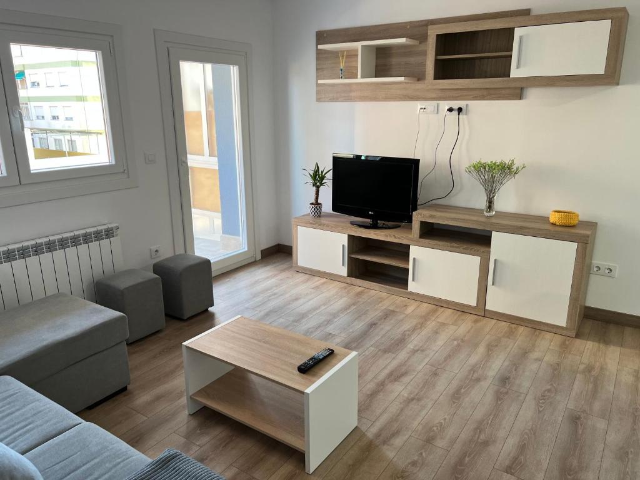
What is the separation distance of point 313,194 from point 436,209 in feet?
4.67

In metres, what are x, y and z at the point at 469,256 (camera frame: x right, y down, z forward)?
(1.12, 0.12, 3.68)

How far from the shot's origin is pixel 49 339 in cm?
246

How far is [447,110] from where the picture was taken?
395 cm

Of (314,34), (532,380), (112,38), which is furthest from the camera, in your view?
(314,34)

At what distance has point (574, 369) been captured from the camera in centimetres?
300

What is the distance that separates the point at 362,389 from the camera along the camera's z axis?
280 cm

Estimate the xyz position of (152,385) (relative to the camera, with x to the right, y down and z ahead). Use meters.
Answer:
(-0.98, 0.85, 2.85)

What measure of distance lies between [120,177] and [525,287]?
3095mm

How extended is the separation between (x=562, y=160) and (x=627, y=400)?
5.67 ft

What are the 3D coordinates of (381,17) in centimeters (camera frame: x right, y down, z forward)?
(53, -190, 418)

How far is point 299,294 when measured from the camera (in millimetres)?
4191

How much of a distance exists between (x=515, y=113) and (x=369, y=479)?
9.30ft

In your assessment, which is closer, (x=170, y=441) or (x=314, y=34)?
(x=170, y=441)

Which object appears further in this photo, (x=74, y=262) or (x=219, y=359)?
(x=74, y=262)

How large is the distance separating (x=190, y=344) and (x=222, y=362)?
0.23m

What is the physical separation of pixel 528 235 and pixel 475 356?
93 cm

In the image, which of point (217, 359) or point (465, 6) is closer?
point (217, 359)

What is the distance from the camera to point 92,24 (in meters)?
3.35

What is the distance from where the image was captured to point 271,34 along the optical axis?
15.9 ft

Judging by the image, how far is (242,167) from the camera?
15.6 feet

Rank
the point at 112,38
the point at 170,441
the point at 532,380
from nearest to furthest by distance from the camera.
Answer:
the point at 170,441
the point at 532,380
the point at 112,38

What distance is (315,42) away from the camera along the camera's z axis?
15.1 ft
